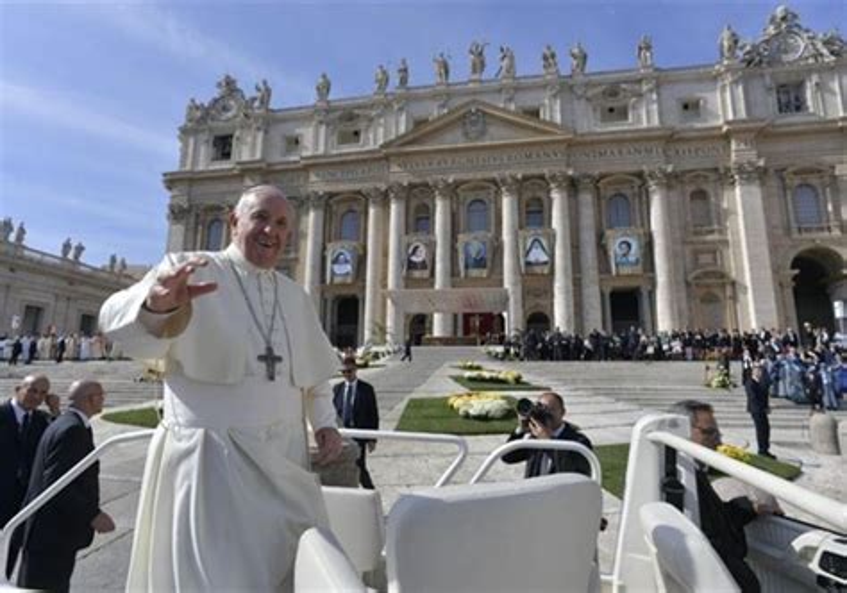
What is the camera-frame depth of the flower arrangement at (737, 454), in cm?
516.8
